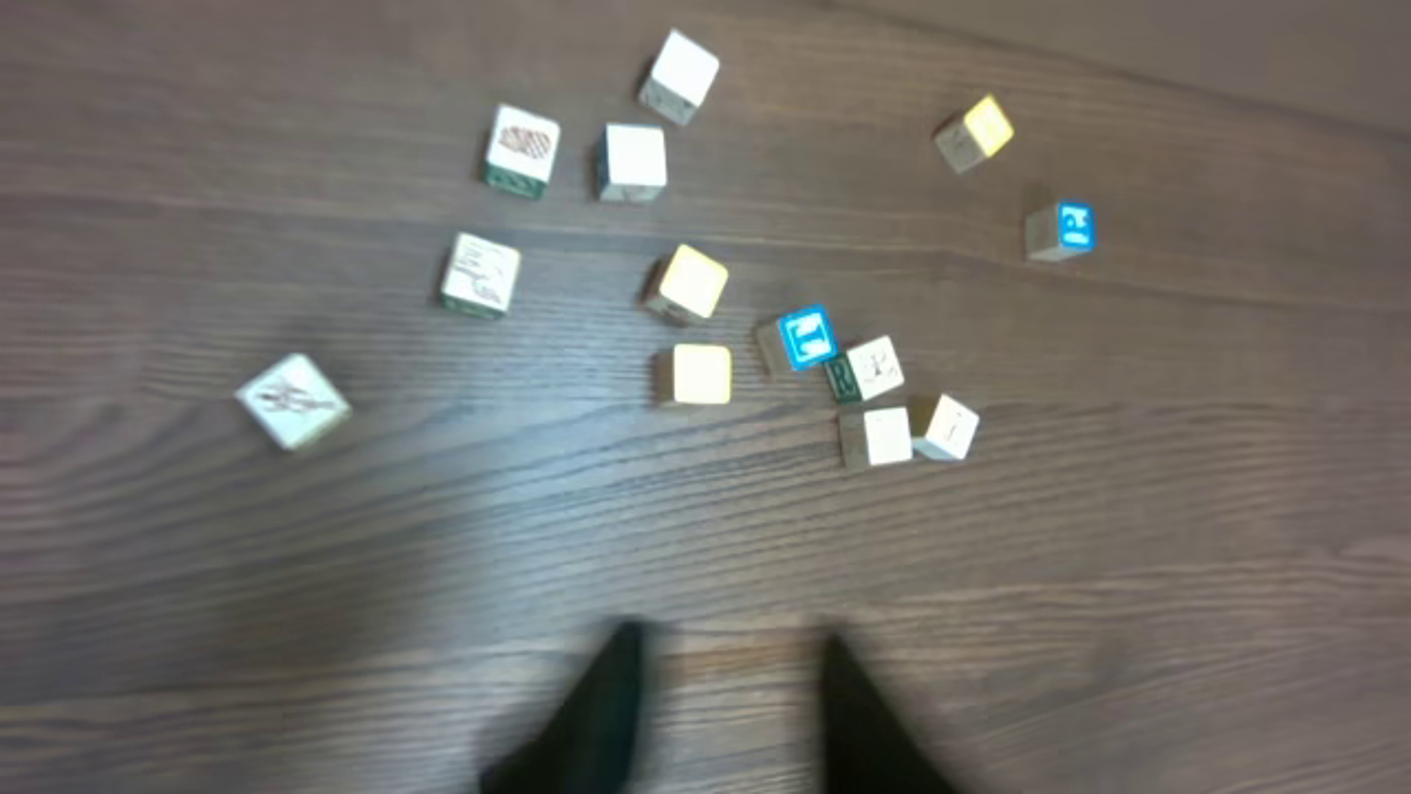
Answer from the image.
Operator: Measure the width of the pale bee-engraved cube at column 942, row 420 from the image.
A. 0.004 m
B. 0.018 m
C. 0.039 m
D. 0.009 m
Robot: C.
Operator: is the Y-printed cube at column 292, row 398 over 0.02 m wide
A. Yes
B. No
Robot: A.
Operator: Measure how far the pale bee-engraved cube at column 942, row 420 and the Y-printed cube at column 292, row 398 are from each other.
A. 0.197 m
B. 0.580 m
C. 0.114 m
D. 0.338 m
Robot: D.
